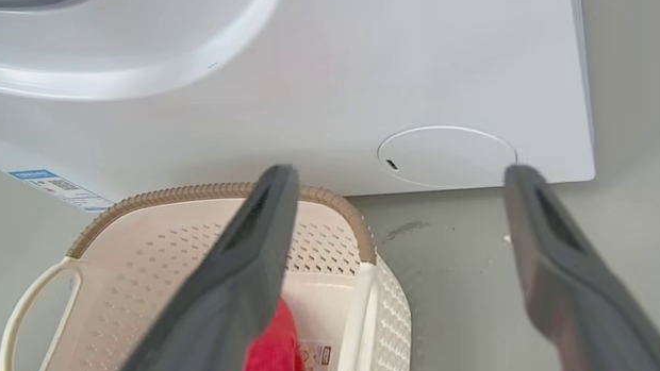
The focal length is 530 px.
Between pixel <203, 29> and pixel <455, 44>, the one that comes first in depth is pixel <455, 44>.
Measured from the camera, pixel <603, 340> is 2.7 inches away.
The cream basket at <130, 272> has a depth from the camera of 20.9 inches.
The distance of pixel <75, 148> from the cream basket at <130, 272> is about 5.2 inches.
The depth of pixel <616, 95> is 18.8 inches.
